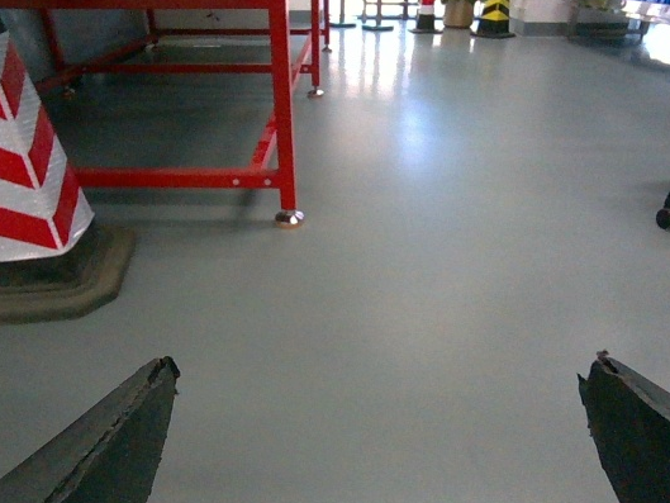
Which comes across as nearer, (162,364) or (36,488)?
(36,488)

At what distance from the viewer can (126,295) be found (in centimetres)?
108.2

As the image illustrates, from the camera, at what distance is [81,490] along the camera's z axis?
7.2 cm

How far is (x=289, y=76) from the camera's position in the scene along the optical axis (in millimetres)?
1171

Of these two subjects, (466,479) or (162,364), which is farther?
(466,479)

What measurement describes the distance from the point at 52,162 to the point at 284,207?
54.5 centimetres

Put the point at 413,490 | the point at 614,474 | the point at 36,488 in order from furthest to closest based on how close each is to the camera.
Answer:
the point at 413,490 > the point at 614,474 > the point at 36,488

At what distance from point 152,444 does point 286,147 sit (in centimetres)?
119.9

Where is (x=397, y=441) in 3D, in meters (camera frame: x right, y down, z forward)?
(0.095, 0.293, 0.775)

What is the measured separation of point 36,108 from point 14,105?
0.08 meters

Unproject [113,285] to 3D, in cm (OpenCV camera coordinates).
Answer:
(-47.5, 7.4, 107.7)

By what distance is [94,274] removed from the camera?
1.10 metres

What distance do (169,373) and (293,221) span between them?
4.130 ft

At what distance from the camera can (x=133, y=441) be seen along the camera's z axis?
0.09 metres

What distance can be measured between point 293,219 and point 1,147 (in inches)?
26.25

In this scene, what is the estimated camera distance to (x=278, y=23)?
1.10 m

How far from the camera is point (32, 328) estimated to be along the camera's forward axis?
98.3 centimetres

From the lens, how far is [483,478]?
28.52 inches

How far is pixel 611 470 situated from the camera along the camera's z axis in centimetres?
9.2

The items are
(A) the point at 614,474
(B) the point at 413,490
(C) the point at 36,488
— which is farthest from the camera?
(B) the point at 413,490

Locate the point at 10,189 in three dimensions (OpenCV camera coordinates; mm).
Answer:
(-623, -119, 964)

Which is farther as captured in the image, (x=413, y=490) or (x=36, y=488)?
(x=413, y=490)

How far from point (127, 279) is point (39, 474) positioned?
3.768 feet
